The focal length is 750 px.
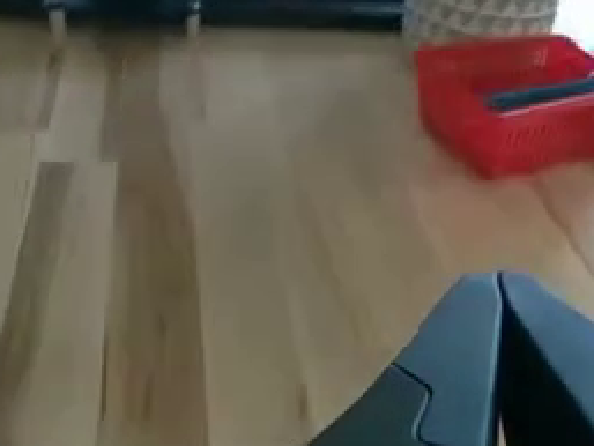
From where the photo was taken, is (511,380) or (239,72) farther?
(239,72)

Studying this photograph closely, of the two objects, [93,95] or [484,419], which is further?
[93,95]

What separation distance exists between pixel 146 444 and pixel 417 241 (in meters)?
0.193

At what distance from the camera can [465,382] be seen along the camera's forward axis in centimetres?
7.0

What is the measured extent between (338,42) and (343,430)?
0.632m

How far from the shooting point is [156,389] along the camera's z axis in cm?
34.8

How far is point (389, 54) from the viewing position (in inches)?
26.01

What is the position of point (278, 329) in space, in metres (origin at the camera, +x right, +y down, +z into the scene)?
(-0.007, 0.052, 0.381)

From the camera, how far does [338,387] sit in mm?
353

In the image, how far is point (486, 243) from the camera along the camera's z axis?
0.445 meters

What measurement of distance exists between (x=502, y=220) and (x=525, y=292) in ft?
1.269

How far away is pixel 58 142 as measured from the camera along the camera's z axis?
0.506 m

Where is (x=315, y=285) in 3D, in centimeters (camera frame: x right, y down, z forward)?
(1.2, 3.3, 40.9)

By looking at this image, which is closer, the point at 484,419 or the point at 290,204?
the point at 484,419

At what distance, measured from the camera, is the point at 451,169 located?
0.512 m

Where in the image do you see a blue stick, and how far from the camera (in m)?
(558,91), 0.526 m

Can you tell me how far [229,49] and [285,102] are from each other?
0.099 meters

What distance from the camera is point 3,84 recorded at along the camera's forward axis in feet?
1.844
